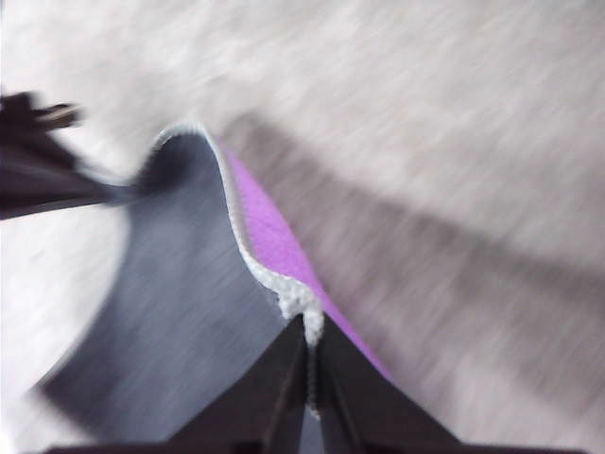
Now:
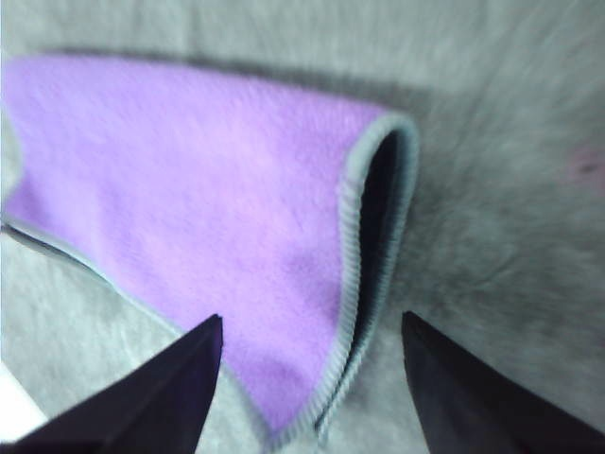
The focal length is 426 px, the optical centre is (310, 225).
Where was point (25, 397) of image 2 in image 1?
out of view
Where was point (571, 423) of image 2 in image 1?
on the gripper
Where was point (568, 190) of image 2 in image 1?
out of view
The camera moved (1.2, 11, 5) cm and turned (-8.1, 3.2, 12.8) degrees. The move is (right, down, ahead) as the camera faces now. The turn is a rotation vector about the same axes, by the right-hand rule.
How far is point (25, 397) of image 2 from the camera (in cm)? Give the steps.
In image 1: out of view, so can't triangulate
Estimated depth ≈ 35.3 cm
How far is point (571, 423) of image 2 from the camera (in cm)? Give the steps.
In image 1: it moves with the camera, so can't triangulate
Estimated depth ≈ 7.1 cm
